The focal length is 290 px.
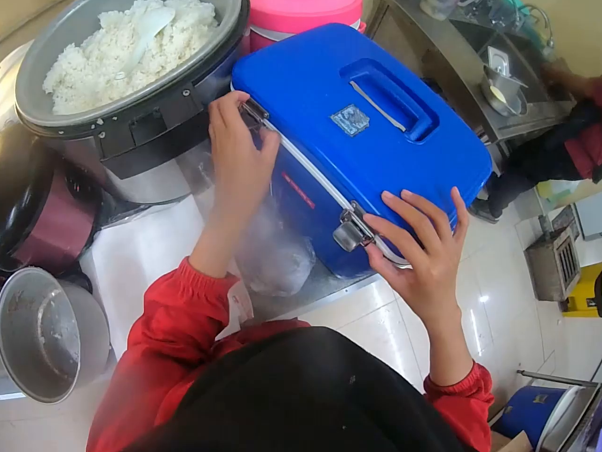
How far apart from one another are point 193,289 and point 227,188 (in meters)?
0.112

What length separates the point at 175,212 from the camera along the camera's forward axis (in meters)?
0.527

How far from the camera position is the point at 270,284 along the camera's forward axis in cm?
47.5

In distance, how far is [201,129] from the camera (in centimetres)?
30.5

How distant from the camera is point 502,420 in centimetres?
103.1

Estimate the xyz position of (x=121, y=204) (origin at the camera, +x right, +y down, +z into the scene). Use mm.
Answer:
(-384, -50, 541)

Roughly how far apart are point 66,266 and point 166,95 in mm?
396

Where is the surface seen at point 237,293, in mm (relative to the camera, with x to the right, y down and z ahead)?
(-111, 119, 492)

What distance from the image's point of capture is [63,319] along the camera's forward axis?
1.337 ft

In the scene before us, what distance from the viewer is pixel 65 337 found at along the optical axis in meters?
0.397

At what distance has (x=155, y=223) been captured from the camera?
0.513 meters

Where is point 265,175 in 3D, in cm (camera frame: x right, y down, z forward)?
(-3.5, -5.1, 28.9)

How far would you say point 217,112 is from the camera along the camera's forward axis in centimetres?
27.6

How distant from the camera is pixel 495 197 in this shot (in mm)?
1521
